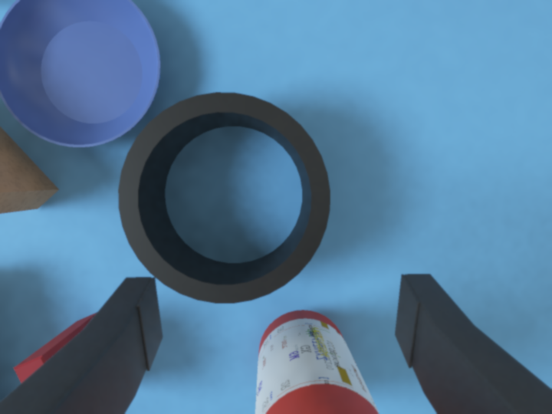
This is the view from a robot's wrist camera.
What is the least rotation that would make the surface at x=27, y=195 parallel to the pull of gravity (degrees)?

0

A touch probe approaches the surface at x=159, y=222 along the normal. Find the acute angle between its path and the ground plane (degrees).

0

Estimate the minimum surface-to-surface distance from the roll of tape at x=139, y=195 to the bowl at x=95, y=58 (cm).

1.2

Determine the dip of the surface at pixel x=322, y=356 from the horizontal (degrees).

90

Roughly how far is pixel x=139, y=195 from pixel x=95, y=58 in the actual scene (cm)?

9.0

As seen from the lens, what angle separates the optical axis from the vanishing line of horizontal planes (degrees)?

86

